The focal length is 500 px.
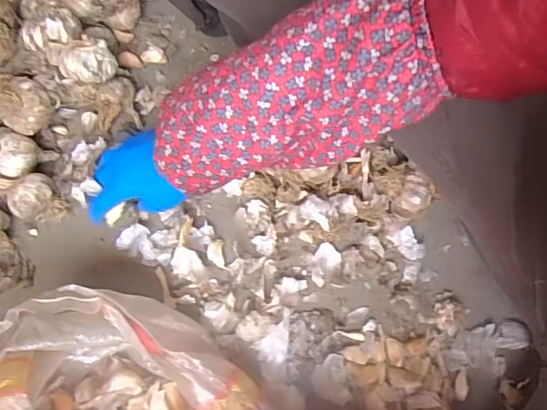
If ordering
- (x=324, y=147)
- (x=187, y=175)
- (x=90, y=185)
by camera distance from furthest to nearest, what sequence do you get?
(x=90, y=185), (x=187, y=175), (x=324, y=147)

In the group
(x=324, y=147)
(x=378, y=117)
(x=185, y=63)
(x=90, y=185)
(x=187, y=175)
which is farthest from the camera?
(x=185, y=63)

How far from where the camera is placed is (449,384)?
475 mm

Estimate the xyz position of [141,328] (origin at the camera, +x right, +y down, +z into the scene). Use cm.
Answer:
(-11.4, 10.7, 42.8)

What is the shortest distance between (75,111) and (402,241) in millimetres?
393

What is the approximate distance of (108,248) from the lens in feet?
1.731

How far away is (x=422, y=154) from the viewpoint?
0.463 metres

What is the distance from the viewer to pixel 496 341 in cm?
48.9

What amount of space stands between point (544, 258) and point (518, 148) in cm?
9.4

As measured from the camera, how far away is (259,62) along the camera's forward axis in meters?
0.342

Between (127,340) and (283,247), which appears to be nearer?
(127,340)

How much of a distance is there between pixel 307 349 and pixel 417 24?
0.320 m

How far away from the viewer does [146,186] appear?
0.467 meters

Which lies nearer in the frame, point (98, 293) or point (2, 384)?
point (2, 384)

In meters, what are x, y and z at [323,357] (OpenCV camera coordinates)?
(0.049, 0.150, 0.487)

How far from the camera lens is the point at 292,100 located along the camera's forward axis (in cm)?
35.0

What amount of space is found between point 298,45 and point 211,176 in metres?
0.136

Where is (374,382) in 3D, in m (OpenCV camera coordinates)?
(0.098, 0.171, 0.478)

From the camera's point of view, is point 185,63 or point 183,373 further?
point 185,63

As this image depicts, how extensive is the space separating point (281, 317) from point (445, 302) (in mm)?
164

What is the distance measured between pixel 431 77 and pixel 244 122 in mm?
134

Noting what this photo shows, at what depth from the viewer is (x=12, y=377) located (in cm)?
36.3

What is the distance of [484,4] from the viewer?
0.810ft
